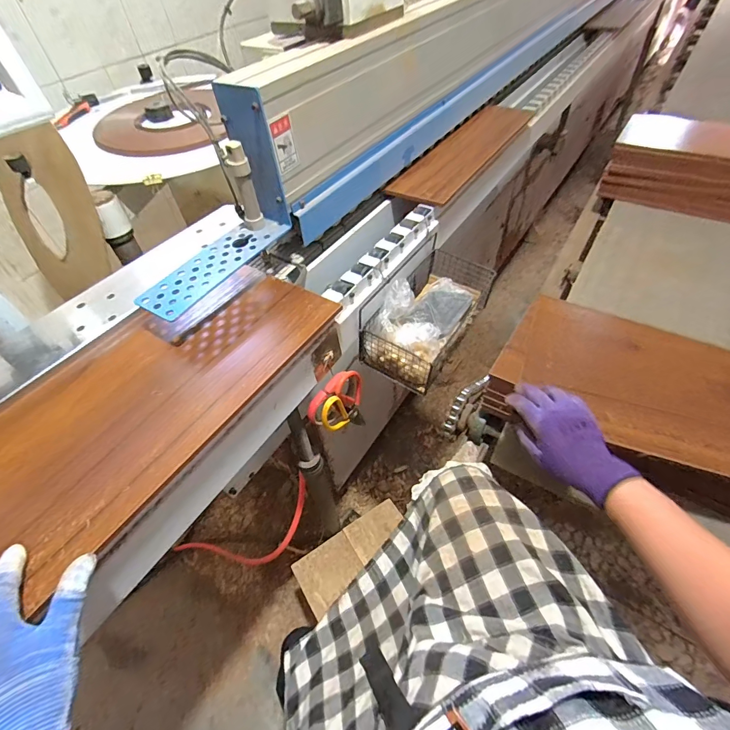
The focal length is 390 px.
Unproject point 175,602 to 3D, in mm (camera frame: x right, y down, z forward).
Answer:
(-569, 711, 1175)

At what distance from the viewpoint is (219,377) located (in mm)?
493

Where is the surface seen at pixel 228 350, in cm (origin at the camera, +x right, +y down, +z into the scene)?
(-18.4, -2.0, 52.9)

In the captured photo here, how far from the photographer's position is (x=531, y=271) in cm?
218.9

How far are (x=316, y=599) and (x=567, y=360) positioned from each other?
75.5 centimetres

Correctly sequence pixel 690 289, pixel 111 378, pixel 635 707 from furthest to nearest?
pixel 690 289 > pixel 111 378 > pixel 635 707

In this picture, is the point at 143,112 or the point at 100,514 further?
the point at 143,112

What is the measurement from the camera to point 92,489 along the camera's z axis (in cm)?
39.6

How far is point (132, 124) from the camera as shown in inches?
43.67

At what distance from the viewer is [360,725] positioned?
0.467 metres

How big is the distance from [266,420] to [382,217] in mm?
487

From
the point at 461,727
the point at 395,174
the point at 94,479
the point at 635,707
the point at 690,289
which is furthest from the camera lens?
the point at 690,289

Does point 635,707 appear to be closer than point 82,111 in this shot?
Yes

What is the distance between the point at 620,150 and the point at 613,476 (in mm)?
1119

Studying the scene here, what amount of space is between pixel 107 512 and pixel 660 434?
2.198 feet

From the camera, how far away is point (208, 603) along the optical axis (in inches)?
45.79

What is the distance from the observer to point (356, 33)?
1.944 feet

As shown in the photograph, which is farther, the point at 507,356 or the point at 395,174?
the point at 395,174

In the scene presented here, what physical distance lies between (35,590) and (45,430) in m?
0.187

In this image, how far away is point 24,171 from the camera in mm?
966

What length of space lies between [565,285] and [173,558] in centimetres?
142.2

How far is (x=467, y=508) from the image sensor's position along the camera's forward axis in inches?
22.34

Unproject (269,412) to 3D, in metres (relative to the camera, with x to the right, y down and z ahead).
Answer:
(-0.128, 0.064, 0.525)
